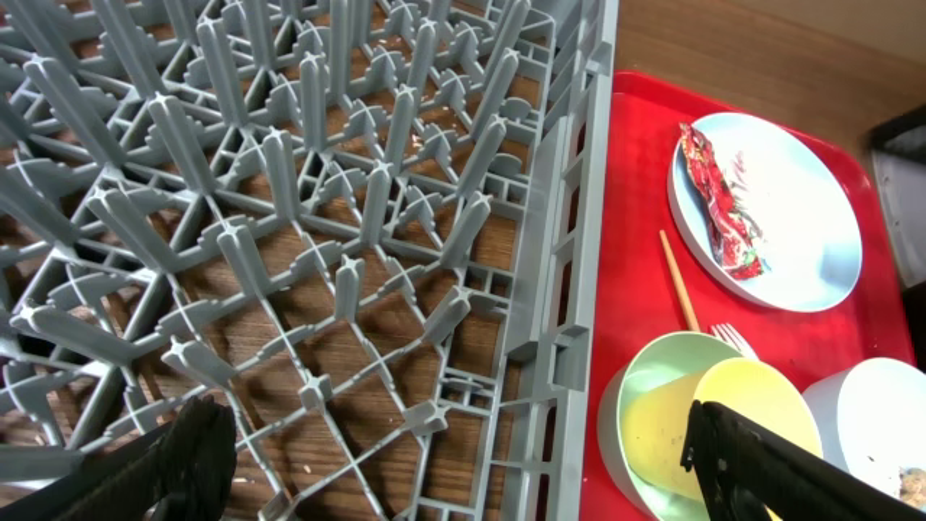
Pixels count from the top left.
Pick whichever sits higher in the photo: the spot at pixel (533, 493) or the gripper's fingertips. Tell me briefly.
The gripper's fingertips are higher in the photo.
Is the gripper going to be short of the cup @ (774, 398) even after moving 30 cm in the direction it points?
No
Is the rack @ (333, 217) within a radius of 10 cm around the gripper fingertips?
No
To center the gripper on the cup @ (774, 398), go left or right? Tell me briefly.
It's right for the cup @ (774, 398).
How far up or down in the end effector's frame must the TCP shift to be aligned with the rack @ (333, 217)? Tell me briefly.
Go 3.6 cm down.
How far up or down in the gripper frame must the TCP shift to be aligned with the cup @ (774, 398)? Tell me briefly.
Move the gripper 10.2 cm down.
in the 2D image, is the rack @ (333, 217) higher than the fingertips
Yes.
